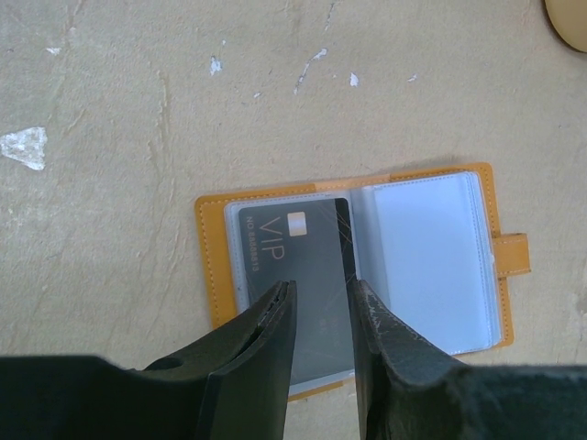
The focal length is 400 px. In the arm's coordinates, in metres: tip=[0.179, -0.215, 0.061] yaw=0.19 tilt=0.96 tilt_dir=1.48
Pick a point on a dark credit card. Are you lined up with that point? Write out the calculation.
Dark credit card: pixel (298, 247)
Spot straight below the gripper: (289, 281)
Offset right in the picture ≈ 0.001 m
Offset up in the picture ≈ 0.017 m
Picture right, in the arm's axes = (cos(yaw), sin(yaw)) = (cos(0.19), sin(0.19)) = (0.982, 0.189)
Picture up, in the arm's axes = (-sin(yaw), cos(yaw)) = (-0.189, 0.982)
Move = offset right × picture right + offset up × picture up = 0.001 × (0.982, 0.189) + 0.017 × (-0.189, 0.982) = (-0.002, 0.017) m
Goal = tip + move = (0.179, -0.215) + (-0.002, 0.017) = (0.177, -0.198) m
Distance to move = √((-0.002)² + 0.017²) = 0.017 m
Lined up (within 0.02 m)? 0.017 < 0.02, so yes
